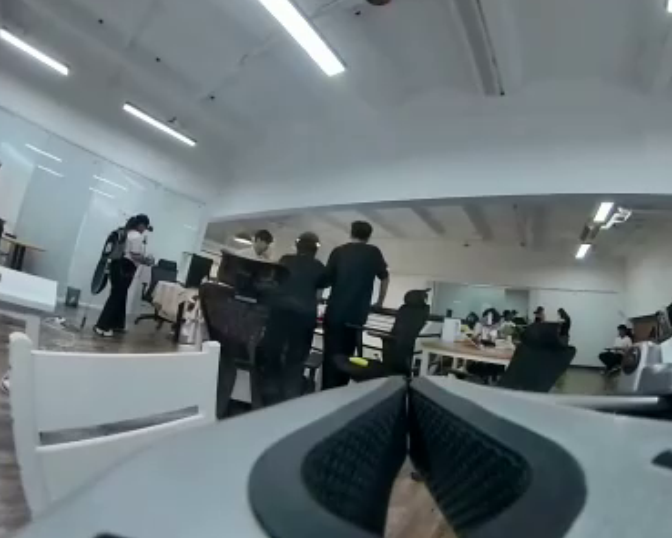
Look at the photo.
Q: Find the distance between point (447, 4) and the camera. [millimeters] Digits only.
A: 1665
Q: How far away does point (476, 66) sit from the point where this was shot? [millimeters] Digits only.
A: 2037
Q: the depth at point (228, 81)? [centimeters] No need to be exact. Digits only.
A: 350
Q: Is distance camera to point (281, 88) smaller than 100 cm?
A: no
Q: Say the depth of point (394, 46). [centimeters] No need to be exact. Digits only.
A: 233
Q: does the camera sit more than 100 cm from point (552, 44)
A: yes
